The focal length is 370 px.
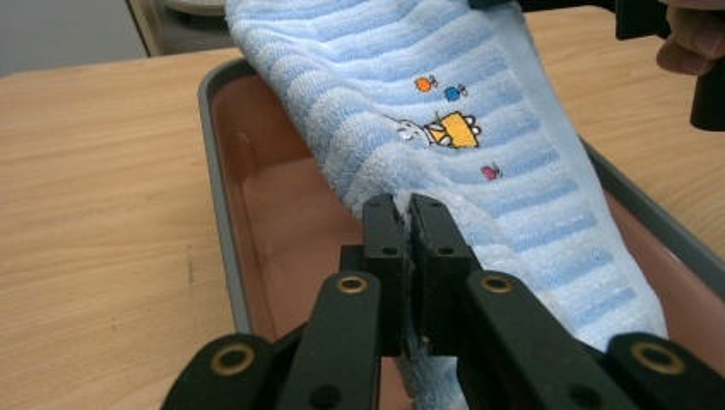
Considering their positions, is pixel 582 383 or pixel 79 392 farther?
pixel 79 392

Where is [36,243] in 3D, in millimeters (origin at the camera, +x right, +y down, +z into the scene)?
(-212, 25, 240)

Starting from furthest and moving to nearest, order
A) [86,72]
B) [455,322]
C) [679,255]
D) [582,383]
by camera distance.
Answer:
[86,72]
[679,255]
[455,322]
[582,383]

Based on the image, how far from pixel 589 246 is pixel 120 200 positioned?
0.967ft

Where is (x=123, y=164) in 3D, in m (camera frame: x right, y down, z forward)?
(-0.188, -0.032, 0.291)

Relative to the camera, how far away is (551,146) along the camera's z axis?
17.8cm

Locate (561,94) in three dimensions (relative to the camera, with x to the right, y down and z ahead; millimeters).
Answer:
(217, -121, 404)

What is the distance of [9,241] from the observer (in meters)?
0.239

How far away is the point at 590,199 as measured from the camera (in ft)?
0.555

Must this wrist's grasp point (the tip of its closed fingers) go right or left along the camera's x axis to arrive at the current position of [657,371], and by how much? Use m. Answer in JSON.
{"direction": "right", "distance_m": 0.031}

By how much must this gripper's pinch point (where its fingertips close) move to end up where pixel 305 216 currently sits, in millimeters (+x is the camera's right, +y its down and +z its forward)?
(-51, 6, 154)

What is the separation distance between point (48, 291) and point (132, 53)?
4.077 feet

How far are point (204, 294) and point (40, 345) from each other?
8.5cm

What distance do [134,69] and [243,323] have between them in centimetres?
37.2

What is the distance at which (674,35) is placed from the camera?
17.9 cm

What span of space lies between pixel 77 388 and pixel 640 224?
0.958 ft

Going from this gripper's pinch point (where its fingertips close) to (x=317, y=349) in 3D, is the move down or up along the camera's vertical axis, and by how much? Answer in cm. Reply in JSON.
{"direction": "down", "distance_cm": 1.9}

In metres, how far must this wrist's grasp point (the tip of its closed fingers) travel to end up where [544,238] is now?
0.088

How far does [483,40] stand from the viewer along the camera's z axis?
0.195 meters

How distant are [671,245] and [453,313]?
152 mm

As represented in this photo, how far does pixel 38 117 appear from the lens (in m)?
0.321

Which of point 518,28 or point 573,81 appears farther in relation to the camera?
point 573,81

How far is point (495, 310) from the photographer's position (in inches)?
2.45

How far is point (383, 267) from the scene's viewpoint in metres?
0.077

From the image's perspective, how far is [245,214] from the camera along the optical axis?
0.258 meters

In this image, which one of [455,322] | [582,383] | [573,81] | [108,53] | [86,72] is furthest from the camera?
[108,53]

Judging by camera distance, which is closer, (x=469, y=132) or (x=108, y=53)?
(x=469, y=132)
